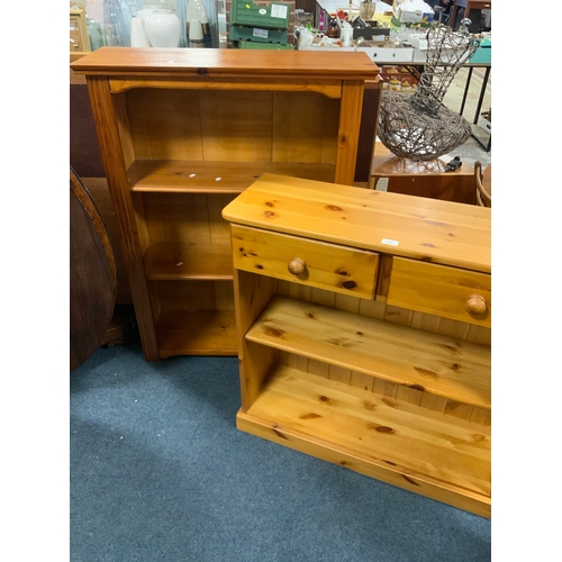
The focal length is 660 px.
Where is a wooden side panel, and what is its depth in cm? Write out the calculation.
Location: (124, 209)
Opposite edges: (94, 76), (153, 357)
Span in pixels = √((153 - 94)² + (357 - 76)²) = 287 px
Physical span ≈ 90.9 cm
Depth = focal length · physical span / span in pixels = 660 · 90.9 / 287 = 209.0 cm
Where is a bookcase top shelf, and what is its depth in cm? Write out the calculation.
Location: (226, 63)
Opposite edges: (75, 61), (377, 68)
Span in pixels = √((377 - 75)² + (68 - 61)²) = 302 px
Physical span ≈ 86.5 cm
Depth = focal length · physical span / span in pixels = 660 · 86.5 / 302 = 189.0 cm
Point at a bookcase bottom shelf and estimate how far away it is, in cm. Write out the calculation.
Location: (377, 437)
Opposite edges: (257, 397), (489, 476)
Span in pixels = √((489 - 257)² + (476 - 397)²) = 245 px
Physical span ≈ 79.0 cm
Depth = focal length · physical span / span in pixels = 660 · 79.0 / 245 = 212.8 cm
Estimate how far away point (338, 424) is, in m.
2.170
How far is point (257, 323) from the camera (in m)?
2.088
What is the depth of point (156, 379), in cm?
242.0
